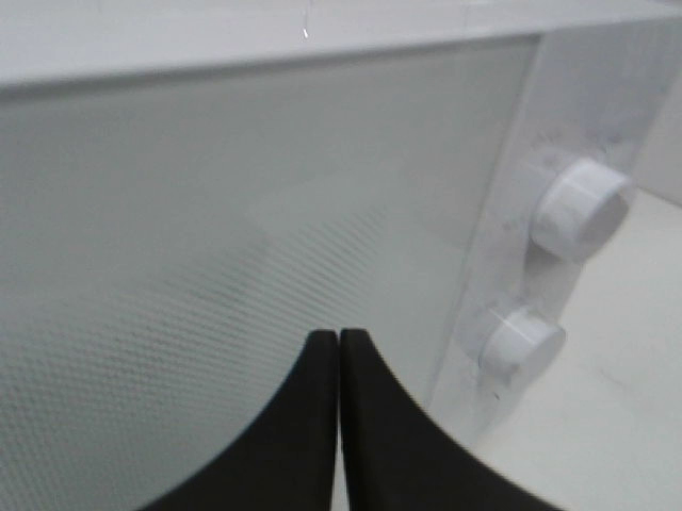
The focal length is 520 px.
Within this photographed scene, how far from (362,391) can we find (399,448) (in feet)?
0.057

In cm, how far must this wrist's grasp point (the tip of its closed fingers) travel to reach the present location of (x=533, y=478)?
24.4

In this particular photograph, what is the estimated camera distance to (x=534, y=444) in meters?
0.327

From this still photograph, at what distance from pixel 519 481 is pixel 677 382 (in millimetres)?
161

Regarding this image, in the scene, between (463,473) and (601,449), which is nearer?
(463,473)

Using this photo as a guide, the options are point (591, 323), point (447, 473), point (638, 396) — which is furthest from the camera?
point (591, 323)

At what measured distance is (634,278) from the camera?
480 millimetres

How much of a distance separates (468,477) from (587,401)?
34.3cm

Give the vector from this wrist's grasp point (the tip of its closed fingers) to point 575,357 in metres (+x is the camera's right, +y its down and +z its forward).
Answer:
(0.177, 0.061, 0.274)

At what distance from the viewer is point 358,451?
7.4cm

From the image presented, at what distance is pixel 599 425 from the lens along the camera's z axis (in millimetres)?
344

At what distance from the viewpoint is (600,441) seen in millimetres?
333

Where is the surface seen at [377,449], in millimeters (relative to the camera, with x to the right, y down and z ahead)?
(5, 30, 72)

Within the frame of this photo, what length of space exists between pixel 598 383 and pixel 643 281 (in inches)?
5.88

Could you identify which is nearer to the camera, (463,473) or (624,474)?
(463,473)

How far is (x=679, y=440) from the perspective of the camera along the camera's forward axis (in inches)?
13.37

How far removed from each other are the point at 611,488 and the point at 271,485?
0.318m

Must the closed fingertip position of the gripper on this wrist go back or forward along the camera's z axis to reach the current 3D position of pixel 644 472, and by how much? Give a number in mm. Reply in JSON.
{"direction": "forward", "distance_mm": 199}

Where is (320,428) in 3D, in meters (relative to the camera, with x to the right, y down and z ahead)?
(-0.003, 0.029, 0.078)

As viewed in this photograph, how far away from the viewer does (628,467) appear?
32.0 centimetres

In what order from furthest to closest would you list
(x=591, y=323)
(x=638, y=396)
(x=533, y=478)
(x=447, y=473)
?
(x=591, y=323) → (x=638, y=396) → (x=533, y=478) → (x=447, y=473)

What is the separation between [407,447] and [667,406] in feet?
1.218

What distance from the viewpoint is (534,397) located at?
361mm

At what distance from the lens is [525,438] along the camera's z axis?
332mm

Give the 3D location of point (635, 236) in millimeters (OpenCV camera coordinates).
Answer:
(300, 5, 537)

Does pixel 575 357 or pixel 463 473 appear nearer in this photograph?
pixel 463 473
